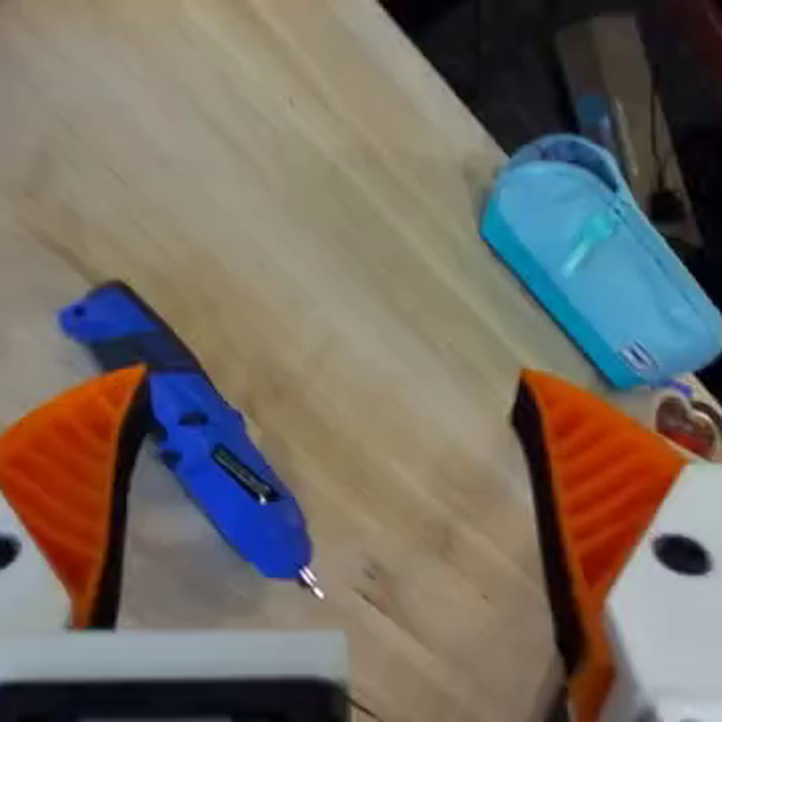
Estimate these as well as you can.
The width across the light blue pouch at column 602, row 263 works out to 106 mm.
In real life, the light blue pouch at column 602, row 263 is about 239 mm long.
